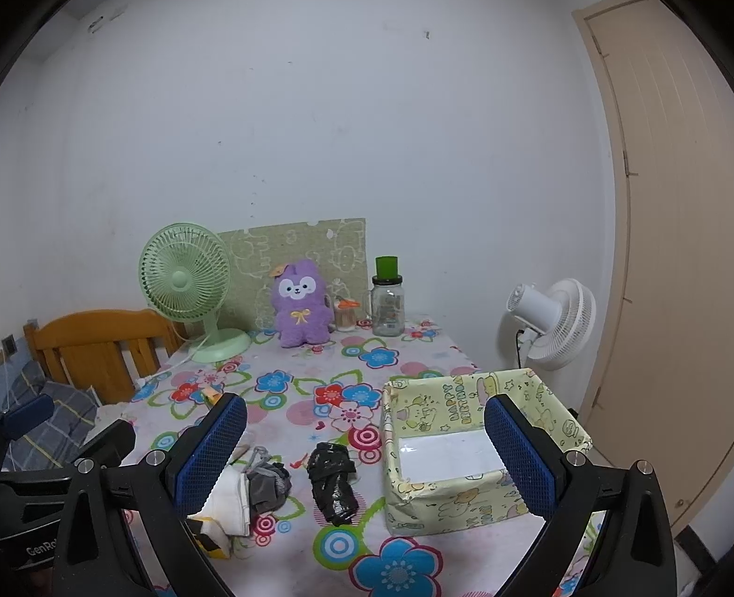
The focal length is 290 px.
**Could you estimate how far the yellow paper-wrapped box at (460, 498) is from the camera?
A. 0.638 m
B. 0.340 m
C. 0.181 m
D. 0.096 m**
C.

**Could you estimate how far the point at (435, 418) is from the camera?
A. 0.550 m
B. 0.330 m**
B.

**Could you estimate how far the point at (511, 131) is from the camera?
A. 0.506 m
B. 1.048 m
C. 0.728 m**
C.

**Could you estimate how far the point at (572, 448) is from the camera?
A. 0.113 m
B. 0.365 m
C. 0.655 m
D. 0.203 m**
D.

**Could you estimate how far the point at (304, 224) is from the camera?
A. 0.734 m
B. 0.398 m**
A.

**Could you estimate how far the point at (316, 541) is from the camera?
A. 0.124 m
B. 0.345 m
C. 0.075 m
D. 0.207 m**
D.

